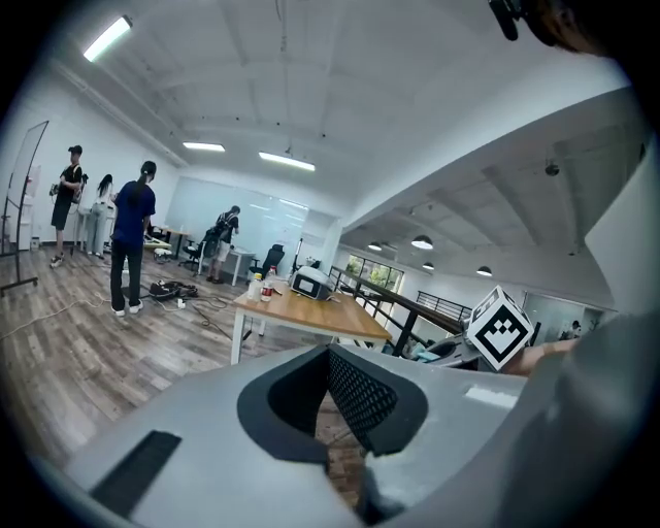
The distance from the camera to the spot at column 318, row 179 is 159.7 in.
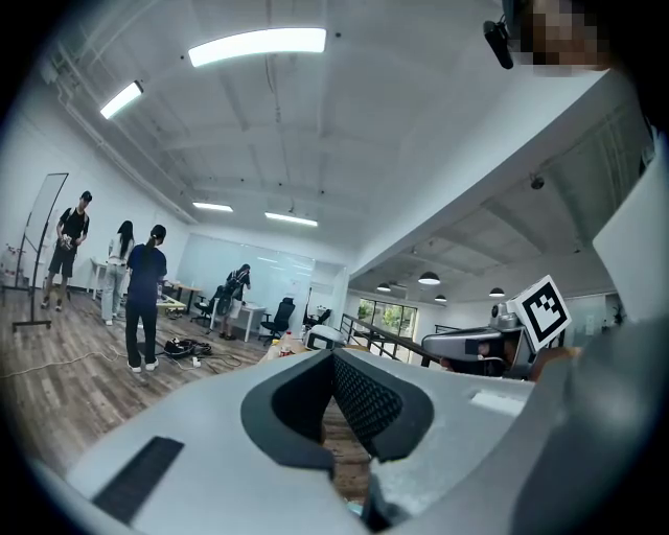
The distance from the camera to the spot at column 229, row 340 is 111.0 in.
